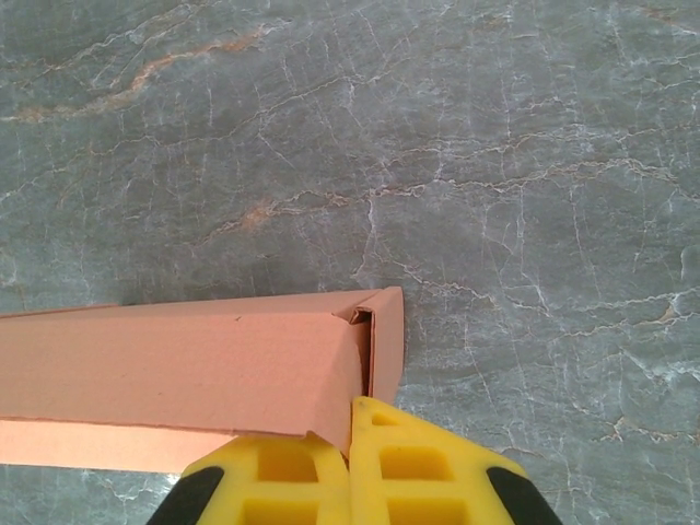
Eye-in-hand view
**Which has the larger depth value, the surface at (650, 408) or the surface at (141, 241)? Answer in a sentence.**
It would be the surface at (141, 241).

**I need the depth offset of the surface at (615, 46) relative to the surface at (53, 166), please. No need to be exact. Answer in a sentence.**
Depth difference is -2 inches.

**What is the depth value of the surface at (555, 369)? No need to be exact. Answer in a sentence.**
Its depth is about 7 inches.

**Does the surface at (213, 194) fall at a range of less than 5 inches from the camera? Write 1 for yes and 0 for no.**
0

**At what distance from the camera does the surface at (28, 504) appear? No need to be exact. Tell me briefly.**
9 inches, roughly.

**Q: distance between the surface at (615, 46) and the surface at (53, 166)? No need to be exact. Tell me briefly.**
About 12 inches.

